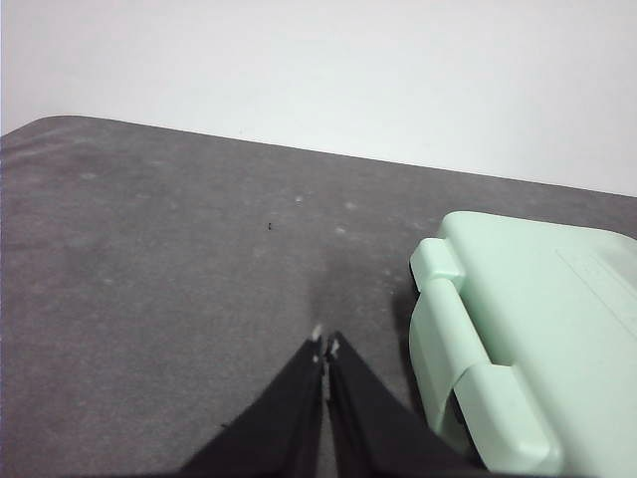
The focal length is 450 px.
Query: How far does the surface at column 622, row 23 lie from the point of view of this shot?
(A) 103.5 cm (B) 64.6 cm
Result: B
Query: Need the farther of the surface at column 464, row 444 and the surface at column 258, row 25 from the camera.
(A) the surface at column 464, row 444 (B) the surface at column 258, row 25
Result: B
Query: Depth of the surface at column 355, row 151 from the viewer?
(A) 16.4 cm (B) 153.3 cm (C) 34.6 cm (D) 72.8 cm
Result: D
Query: What depth does the camera see the surface at column 174, row 367 at?
(A) 28.8 cm (B) 48.7 cm
Result: A
